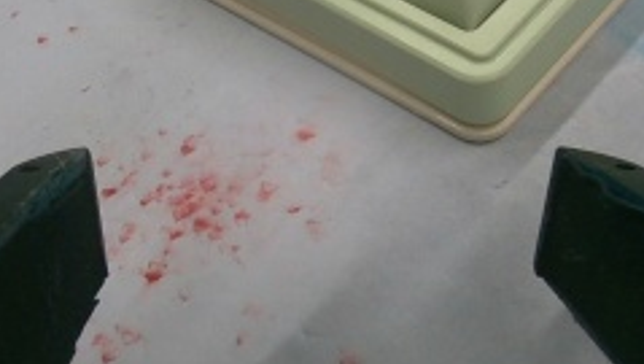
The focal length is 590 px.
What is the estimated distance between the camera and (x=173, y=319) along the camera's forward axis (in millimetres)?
129

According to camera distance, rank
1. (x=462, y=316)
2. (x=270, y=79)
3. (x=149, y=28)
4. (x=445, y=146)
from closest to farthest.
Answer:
(x=462, y=316), (x=445, y=146), (x=270, y=79), (x=149, y=28)

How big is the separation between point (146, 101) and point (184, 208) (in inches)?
1.62

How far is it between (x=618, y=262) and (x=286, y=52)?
105mm

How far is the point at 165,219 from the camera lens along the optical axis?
144 millimetres

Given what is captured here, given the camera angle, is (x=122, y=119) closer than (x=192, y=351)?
No

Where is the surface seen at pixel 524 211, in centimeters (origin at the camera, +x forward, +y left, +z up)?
(12.2, -4.1, -0.6)

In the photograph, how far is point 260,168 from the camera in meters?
0.145

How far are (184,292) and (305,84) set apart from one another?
0.062 meters

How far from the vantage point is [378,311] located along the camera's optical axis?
119 millimetres

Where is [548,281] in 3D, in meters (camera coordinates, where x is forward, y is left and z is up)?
(0.111, -0.042, -0.019)

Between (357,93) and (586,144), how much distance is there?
2.13 inches

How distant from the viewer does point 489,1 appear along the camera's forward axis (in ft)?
0.400

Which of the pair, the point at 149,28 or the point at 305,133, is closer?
the point at 305,133

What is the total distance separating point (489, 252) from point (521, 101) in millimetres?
34

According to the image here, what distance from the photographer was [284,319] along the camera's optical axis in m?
0.123

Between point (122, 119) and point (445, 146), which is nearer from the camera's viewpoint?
point (445, 146)

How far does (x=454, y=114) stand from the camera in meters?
0.129

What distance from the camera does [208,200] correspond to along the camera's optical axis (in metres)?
0.144

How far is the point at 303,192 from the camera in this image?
0.138 m

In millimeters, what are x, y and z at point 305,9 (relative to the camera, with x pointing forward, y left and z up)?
(145, 4, 42)

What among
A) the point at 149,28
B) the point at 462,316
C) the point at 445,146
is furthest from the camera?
the point at 149,28

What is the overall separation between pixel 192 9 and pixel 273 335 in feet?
0.361
